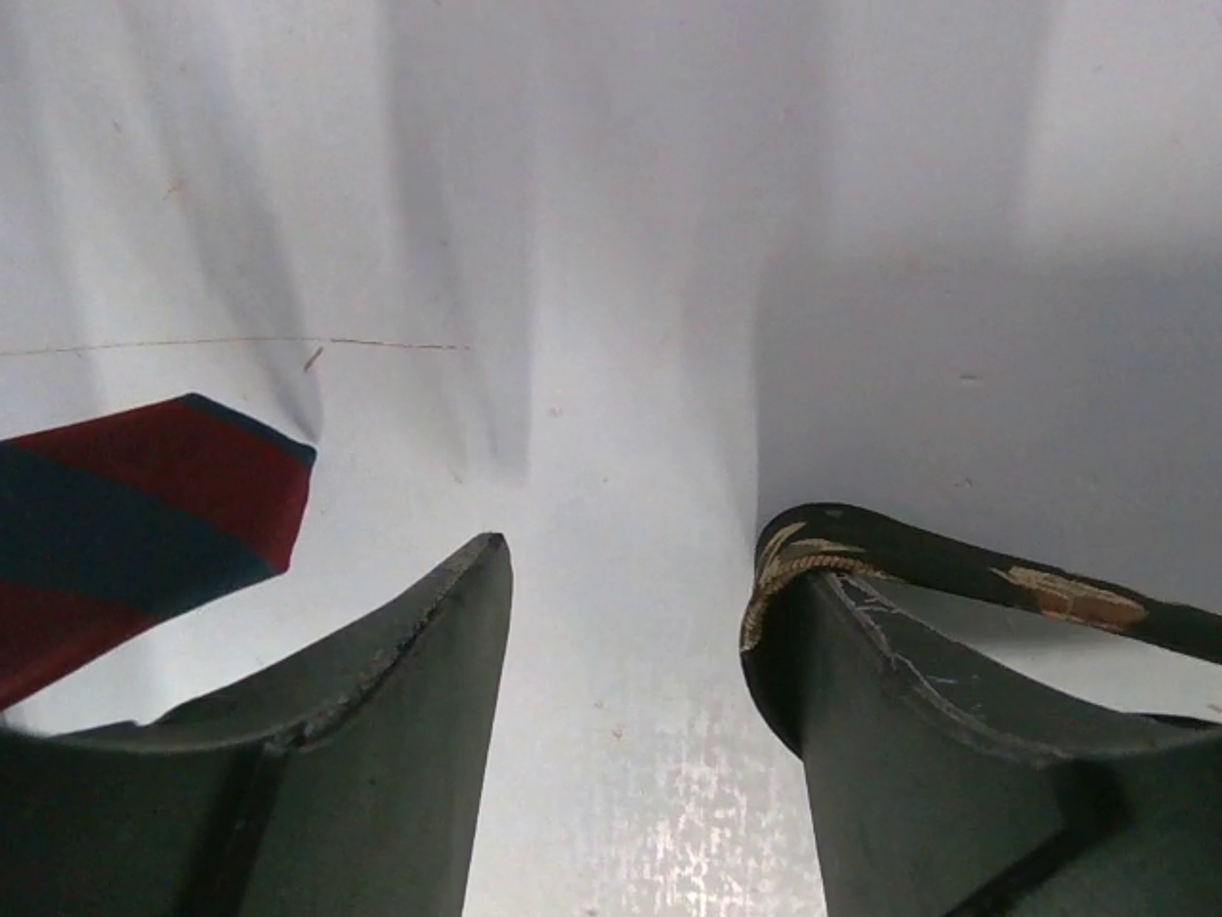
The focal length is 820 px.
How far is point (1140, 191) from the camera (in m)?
0.133
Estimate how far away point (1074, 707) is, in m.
0.076
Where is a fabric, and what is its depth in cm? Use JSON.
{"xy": [29, 545], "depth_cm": 10.8}
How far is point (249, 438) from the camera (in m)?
0.146
